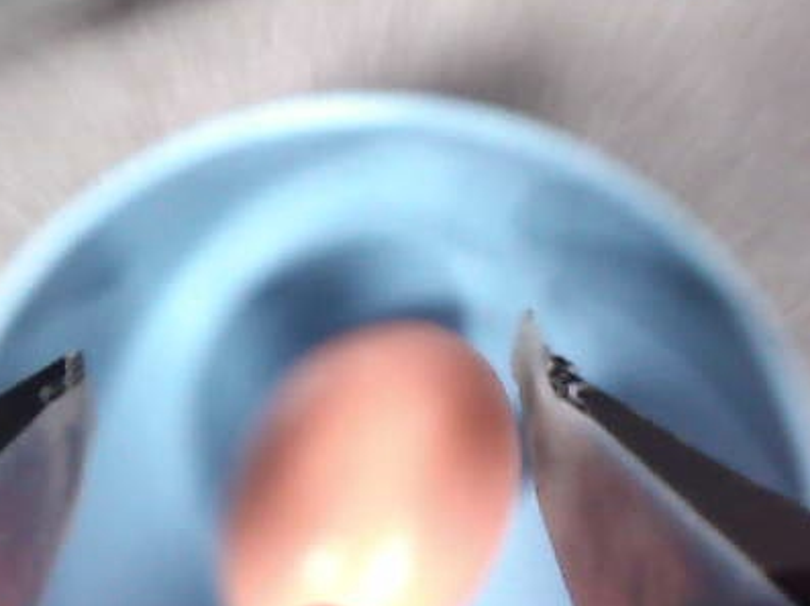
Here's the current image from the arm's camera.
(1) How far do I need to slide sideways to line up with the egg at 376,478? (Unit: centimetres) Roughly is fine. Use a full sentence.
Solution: Lining my fingers up with the egg at 376,478 takes a sideways move of 1 cm to the right.
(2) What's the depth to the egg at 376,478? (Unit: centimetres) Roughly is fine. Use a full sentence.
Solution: Measured from the camera, the egg at 376,478 is 14 cm away.
